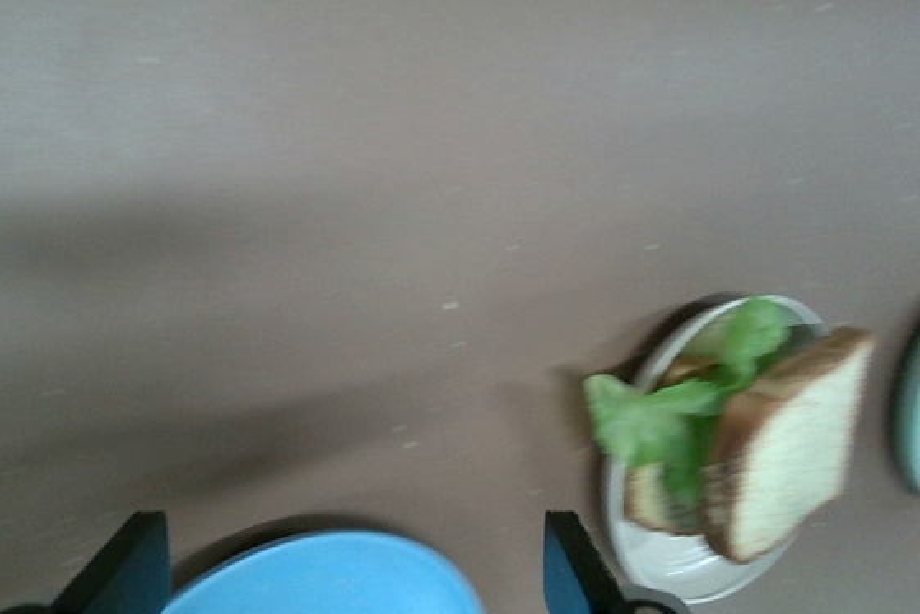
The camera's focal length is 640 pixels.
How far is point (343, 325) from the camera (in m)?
0.292
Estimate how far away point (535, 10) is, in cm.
30.7
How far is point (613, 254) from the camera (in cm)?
35.6
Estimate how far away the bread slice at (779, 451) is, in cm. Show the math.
Real span ≈ 11.6 cm
Edge pixels: (758, 555), (801, 352)
Span in pixels = sqrt((801 - 758)^2 + (555 - 352)^2) = 208 px
Depth = focal length * real span / span in pixels = 640 * 11.6 / 208 = 35.7 cm
